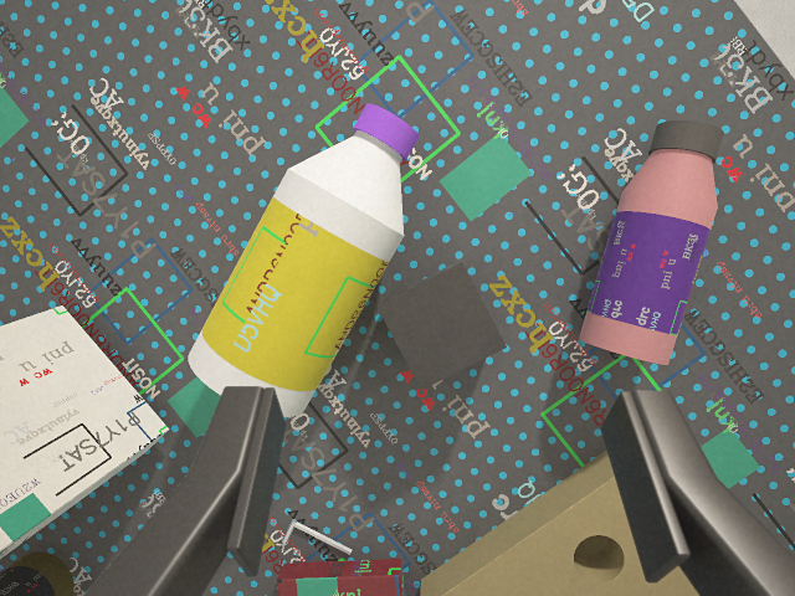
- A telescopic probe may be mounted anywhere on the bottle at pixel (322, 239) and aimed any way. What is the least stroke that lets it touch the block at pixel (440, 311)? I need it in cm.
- approximately 0.6 centimetres
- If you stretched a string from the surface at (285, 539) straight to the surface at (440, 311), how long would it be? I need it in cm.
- approximately 17.4 centimetres
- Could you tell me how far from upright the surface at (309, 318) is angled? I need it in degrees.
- approximately 60 deg
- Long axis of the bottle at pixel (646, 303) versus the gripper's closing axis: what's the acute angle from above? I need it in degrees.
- approximately 76 deg
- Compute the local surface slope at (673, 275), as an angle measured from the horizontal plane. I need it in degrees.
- approximately 11 deg
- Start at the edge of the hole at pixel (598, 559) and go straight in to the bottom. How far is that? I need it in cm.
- approximately 2.3 centimetres
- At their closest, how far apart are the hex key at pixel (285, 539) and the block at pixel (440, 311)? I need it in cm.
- approximately 11.6 centimetres
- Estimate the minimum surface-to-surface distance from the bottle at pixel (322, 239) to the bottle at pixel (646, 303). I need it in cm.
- approximately 10.1 centimetres
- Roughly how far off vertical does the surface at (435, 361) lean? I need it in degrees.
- approximately 90 deg
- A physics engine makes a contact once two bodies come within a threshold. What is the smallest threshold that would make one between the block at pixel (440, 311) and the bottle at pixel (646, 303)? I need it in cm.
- approximately 4.1 centimetres
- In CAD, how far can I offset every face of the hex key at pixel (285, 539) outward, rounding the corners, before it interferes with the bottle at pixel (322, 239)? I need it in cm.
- approximately 8.0 centimetres
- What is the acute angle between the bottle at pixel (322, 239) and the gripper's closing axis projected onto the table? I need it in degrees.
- approximately 60 deg
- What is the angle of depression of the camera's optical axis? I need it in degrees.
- approximately 84 deg
